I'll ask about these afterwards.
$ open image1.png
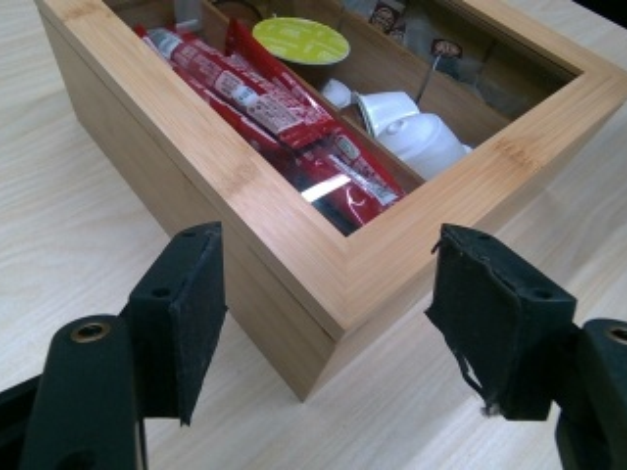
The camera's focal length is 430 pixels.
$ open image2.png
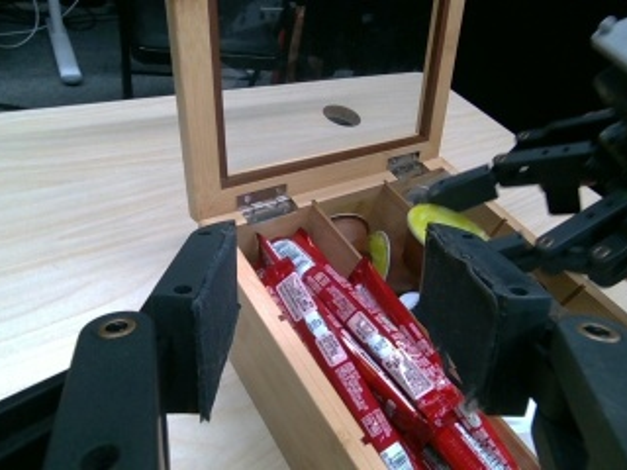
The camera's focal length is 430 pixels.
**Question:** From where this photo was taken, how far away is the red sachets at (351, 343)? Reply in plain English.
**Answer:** 0.224 m from the camera.

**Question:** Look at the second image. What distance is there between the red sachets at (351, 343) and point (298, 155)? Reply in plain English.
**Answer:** That's roughly 0.133 m.

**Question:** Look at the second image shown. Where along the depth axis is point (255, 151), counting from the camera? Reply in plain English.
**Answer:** Depth: 0.267 m.

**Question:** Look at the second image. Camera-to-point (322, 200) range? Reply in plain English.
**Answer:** Looks like 0.295 m.

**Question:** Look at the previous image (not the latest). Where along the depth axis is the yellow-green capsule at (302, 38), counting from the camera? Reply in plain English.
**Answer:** It's about 0.228 m away.

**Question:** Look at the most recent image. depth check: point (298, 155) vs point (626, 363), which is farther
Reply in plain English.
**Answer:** Point (298, 155), by depth.

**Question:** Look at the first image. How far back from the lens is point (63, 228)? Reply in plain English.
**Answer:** It's about 0.225 m away.

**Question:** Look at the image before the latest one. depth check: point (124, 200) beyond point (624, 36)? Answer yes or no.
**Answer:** no

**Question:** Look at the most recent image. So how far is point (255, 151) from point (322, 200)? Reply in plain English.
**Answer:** I'd say 0.058 m.

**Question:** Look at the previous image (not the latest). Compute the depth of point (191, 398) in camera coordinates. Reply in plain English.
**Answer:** Around 0.078 m.

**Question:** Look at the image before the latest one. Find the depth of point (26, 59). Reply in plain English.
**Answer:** It's roughly 0.297 m from the lens.

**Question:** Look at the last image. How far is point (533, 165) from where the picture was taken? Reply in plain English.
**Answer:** Depth: 0.245 m.

